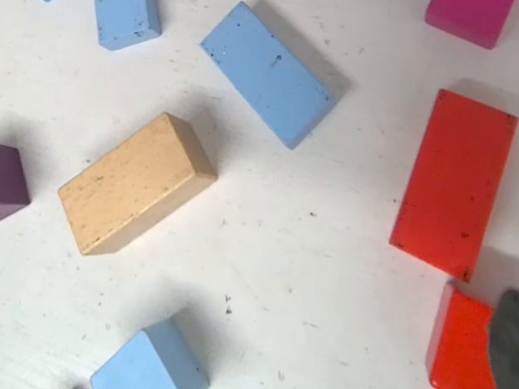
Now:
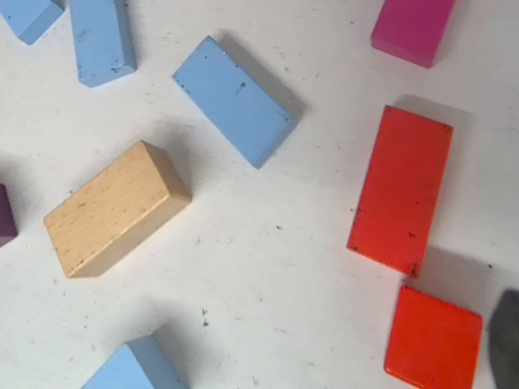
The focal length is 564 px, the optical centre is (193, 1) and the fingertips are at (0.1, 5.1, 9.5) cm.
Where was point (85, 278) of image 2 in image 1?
[101, 254]
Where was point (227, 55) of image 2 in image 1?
[262, 24]
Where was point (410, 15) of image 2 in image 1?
out of view
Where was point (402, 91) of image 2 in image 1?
[459, 74]
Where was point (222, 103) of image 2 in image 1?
[254, 75]
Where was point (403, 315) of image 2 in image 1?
[450, 320]
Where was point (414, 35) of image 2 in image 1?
[476, 12]
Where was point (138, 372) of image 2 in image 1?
[154, 359]
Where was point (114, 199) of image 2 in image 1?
[134, 174]
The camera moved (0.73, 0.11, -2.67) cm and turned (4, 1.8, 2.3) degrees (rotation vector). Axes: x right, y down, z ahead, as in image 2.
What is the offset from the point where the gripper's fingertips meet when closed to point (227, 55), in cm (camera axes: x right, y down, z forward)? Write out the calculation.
Same point in image 1: (262, 24)
Lens distortion: small
Without the rotation = (262, 24) rotated by (-4, -1.8, -2.3) degrees = (246, 61)
Shift in x = 246 − 227 = 19 px
Pixels from centre = 246 − 193 = 53 px
Depth = (focal length × move right − pixels from centre × move ahead) / shift = (564 × 0.73 − 53 × (-2.67)) / 19 = (411.72 − (-141.51)) / 19 = 553.23 / 19 = 29.1 cm
Right of the camera ≈ 1.8 cm
Down from the camera ≈ 2.6 cm
From the fingertips = (right, down, depth) − fingertips = (1.8, 2.6, 29.1) − (0.1, 5.1, 9.5) = (1.7, -2.5, 19.6) cm
Between the fingers? no
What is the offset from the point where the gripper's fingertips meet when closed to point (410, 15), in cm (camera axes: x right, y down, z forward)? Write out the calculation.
Same point in image 1: out of view, so can't triangulate
Depth ≈ 26.4 cm
Right of the camera = (x − centre x) × depth / focal length = (410 − 193) × 26.4 / 564 = 10.2 cm
Down from the camera = (y − centre y) × depth / focal length = (15 − 1) × 26.4 / 564 = 0.7 cm
From the fingertips = (right, down, depth) − fingertips = (10.2, 0.7, 26.4) − (0.1, 5.1, 9.5) = (10.1, -4.4, 16.9) cm
Between the fingers? no
